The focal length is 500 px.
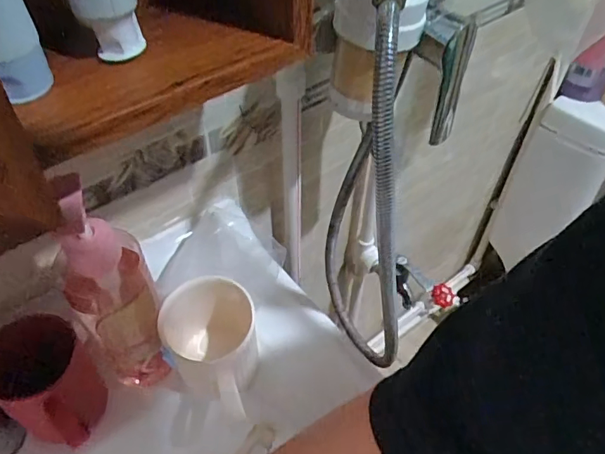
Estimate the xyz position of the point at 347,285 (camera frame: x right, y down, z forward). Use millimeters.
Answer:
(79, 102, 884)

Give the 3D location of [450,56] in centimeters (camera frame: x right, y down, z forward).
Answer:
(11.7, -13.4, 39.7)

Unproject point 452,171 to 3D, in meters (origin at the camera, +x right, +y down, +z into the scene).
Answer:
(0.272, -0.101, 0.917)

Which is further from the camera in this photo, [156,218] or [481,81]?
[481,81]

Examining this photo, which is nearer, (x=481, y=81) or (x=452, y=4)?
(x=452, y=4)

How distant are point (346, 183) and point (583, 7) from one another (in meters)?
0.283

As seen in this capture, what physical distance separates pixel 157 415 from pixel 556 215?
2.578ft

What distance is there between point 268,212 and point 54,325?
0.865ft

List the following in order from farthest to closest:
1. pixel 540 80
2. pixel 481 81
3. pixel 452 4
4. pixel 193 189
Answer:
pixel 540 80, pixel 481 81, pixel 452 4, pixel 193 189

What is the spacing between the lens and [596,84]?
34.22 inches

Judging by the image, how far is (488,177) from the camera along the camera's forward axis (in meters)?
1.055

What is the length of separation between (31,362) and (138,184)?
17.4 centimetres

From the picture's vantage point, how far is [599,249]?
234 millimetres

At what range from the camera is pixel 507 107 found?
34.62 inches

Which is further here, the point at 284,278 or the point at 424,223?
the point at 424,223

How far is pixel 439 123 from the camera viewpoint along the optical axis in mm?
454

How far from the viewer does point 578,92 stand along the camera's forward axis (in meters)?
0.882

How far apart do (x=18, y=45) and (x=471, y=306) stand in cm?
27.7

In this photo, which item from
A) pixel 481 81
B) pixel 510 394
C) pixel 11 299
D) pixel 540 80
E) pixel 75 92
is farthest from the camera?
pixel 540 80

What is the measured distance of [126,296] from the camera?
41.1 cm

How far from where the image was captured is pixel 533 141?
0.922 m

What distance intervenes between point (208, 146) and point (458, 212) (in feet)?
2.435

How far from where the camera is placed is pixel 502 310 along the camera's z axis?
0.259 metres
